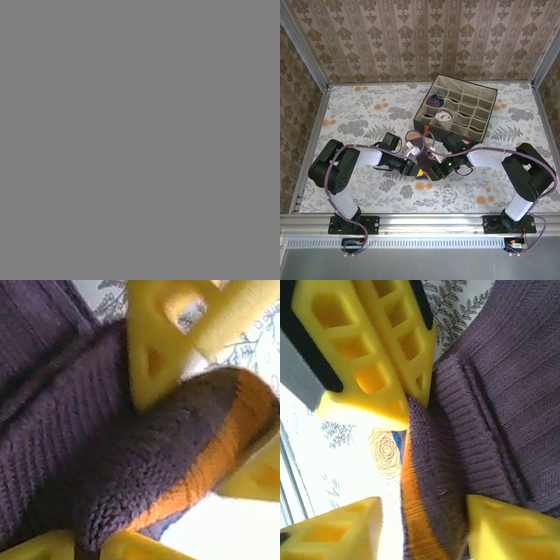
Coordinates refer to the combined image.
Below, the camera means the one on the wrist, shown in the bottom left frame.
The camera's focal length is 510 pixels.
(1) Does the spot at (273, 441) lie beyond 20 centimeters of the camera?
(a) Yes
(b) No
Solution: (b)
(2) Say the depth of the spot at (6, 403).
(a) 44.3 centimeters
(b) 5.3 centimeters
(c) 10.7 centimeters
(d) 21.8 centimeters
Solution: (c)
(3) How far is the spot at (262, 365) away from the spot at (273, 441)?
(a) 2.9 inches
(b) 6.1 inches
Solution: (b)
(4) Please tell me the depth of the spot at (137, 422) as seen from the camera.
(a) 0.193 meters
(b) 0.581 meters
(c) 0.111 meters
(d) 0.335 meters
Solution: (c)
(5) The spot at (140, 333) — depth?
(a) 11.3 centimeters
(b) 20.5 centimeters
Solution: (a)
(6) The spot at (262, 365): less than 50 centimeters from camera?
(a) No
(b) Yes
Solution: (b)
